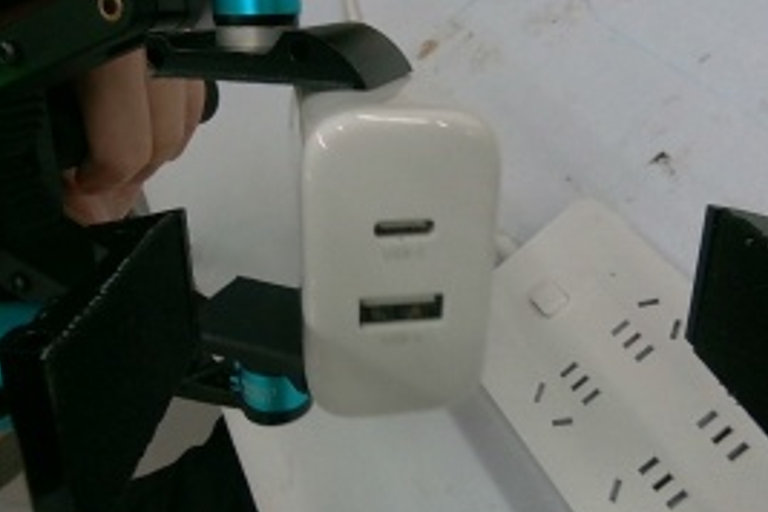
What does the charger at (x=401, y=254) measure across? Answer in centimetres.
2.7cm.

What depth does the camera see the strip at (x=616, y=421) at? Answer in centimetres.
22.2cm.

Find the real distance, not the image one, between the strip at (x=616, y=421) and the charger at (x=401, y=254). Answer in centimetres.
17.4cm.

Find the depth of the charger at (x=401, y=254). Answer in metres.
0.086m.

